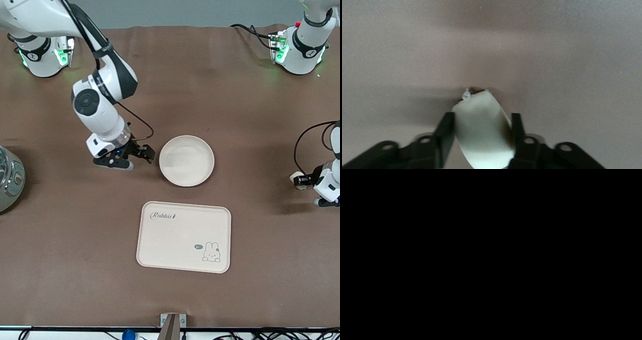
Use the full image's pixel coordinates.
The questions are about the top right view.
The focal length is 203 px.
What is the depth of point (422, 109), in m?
0.16
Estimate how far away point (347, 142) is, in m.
0.16
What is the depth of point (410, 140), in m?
0.17
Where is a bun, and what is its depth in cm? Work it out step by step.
Location: (483, 134)
Edge pixels: (464, 93), (502, 168)
Size in pixels = sqrt((502 - 464)**2 + (168 - 93)**2) = 84 px
Actual size ~ 6.0 cm
Distance from the camera = focal length * actual size / size in pixels = 203 * 6.0 / 84 = 14.5 cm
